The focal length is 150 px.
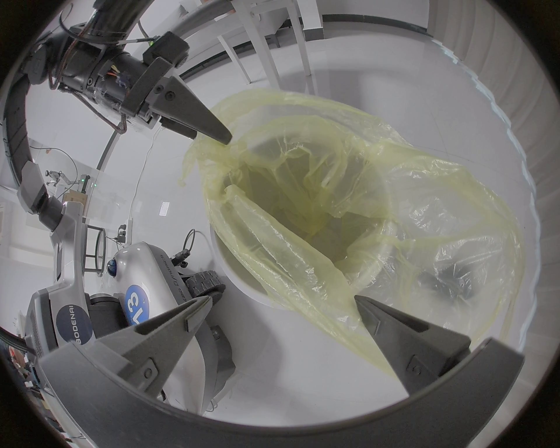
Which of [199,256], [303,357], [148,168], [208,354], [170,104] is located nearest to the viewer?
[170,104]

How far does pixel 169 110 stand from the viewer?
85mm

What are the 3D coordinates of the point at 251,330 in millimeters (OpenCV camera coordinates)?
(-81, 302, 378)

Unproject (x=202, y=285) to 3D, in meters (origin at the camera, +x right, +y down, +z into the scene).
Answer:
(-0.191, 0.151, 0.335)

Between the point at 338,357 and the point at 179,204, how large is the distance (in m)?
0.773

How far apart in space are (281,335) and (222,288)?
0.687ft

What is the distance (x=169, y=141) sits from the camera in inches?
28.85

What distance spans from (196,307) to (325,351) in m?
0.408

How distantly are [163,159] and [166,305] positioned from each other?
86.3 cm

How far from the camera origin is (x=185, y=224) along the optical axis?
535mm

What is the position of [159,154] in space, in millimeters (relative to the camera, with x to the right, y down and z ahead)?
(-755, -441, 740)

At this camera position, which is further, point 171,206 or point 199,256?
point 171,206

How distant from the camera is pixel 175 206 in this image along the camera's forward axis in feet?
1.894

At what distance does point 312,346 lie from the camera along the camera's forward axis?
1.058 feet

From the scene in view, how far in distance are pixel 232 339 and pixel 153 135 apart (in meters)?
1.426

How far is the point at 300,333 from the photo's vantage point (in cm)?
34.0

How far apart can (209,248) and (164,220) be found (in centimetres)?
31.8

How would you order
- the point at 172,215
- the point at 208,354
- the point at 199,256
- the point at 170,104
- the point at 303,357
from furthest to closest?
the point at 172,215
the point at 199,256
the point at 303,357
the point at 208,354
the point at 170,104

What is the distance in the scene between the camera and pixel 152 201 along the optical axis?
25.65 inches

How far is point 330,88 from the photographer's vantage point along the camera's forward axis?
0.468m

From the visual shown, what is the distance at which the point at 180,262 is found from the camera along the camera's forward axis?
1.296 ft

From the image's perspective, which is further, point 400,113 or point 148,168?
point 148,168

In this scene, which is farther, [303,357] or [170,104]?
[303,357]
